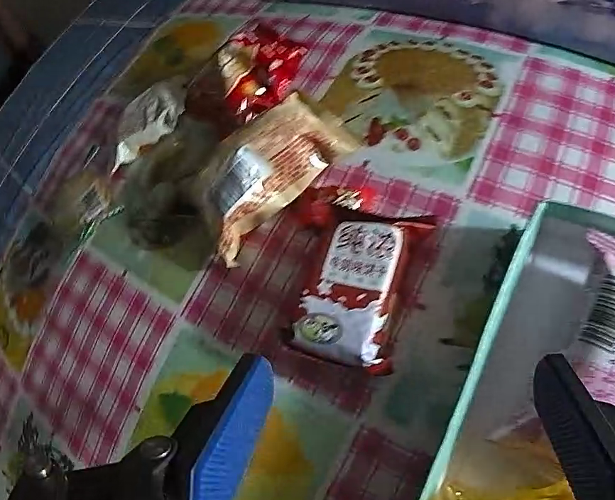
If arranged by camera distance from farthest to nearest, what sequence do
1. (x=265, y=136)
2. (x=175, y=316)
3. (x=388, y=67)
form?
(x=388, y=67), (x=175, y=316), (x=265, y=136)

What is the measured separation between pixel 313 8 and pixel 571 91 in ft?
0.747

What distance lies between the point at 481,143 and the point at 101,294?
26.6cm

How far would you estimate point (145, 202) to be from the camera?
0.986 ft

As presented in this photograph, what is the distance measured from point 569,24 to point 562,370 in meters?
0.245

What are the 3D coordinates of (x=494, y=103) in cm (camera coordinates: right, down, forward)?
(11.0, -9.0, 23.6)

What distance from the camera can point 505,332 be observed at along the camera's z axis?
181 millimetres

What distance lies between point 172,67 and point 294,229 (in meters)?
0.233

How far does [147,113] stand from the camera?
0.317 meters

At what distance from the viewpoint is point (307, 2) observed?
0.343 metres

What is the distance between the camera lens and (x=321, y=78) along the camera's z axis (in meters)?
0.292

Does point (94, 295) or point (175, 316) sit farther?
point (94, 295)

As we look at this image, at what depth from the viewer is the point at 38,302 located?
30.6 cm

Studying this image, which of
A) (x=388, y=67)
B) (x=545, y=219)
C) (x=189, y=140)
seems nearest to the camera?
(x=545, y=219)

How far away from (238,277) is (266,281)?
0.018 meters

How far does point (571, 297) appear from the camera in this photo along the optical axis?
174 millimetres

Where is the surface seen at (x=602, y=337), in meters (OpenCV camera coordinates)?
(0.108, 0.034, 0.132)

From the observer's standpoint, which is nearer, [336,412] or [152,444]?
[152,444]

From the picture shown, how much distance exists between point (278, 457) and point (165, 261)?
0.141m

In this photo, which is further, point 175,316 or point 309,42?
point 309,42

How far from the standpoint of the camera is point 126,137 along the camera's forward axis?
31.5cm

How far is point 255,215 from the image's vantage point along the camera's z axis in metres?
0.237

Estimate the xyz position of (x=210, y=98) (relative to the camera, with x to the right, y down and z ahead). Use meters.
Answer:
(-0.073, -0.107, 0.297)
